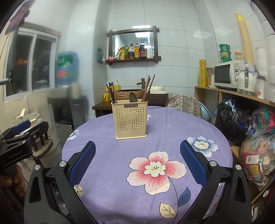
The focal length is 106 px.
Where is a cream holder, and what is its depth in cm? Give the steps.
Pixel: (131, 119)
Opposite edges: (113, 120), (146, 117)
Apparent span = √((146 - 113)² + (120 - 117)²) = 33 px
True span ≈ 13.0 cm
Depth = focal length × true span / apparent span = 106 × 13.0 / 33 = 41.8 cm
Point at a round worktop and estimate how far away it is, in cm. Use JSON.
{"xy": [172, 131], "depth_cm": 48.3}
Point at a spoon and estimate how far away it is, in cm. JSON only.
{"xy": [133, 98], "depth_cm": 44.5}
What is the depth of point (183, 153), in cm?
9.8
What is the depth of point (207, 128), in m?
0.459
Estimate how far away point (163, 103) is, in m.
1.013
